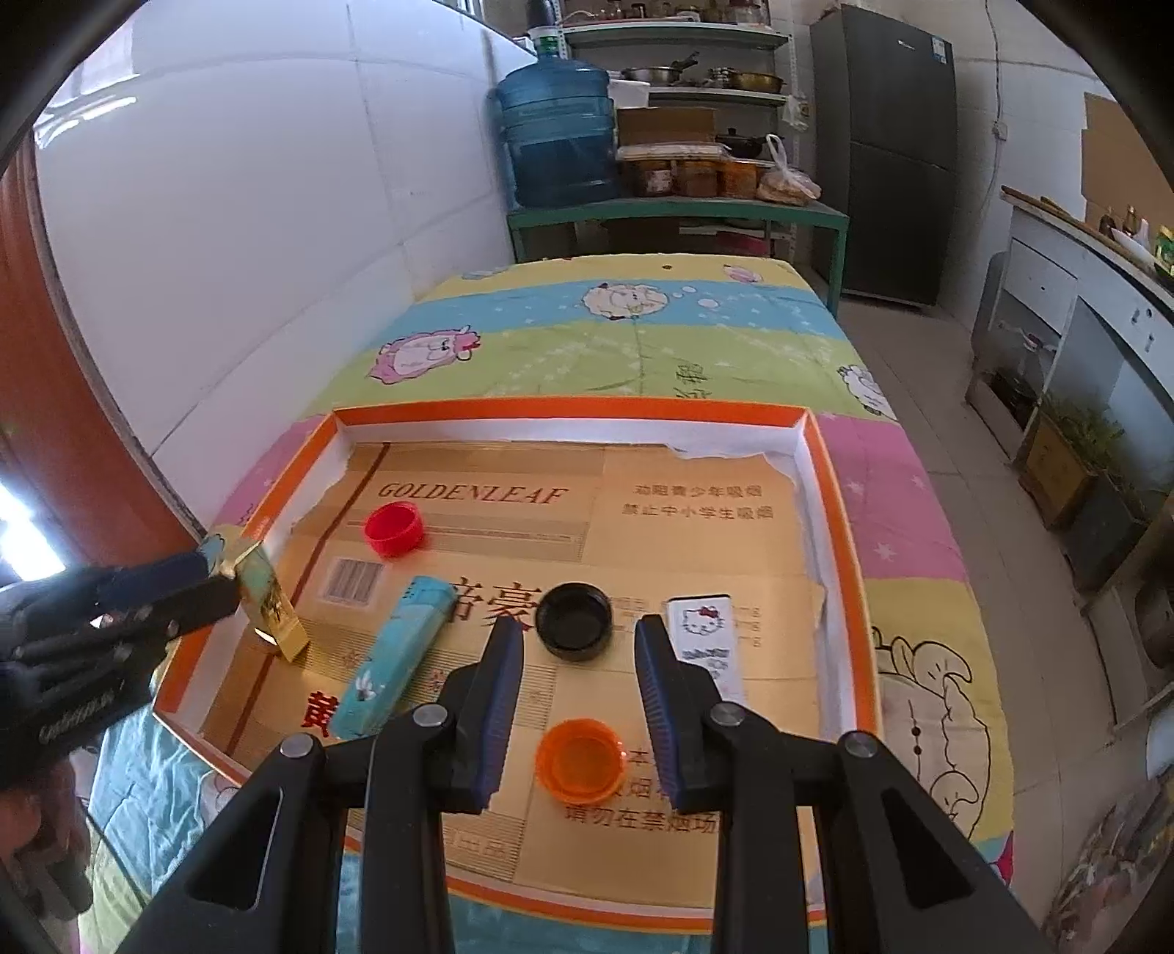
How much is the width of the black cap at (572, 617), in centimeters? 2.9 cm
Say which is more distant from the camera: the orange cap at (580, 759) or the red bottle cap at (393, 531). the red bottle cap
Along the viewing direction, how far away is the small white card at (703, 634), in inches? 6.3 in
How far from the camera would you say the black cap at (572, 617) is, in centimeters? 17.2 cm
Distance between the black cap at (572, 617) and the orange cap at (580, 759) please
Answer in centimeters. 5.5 cm
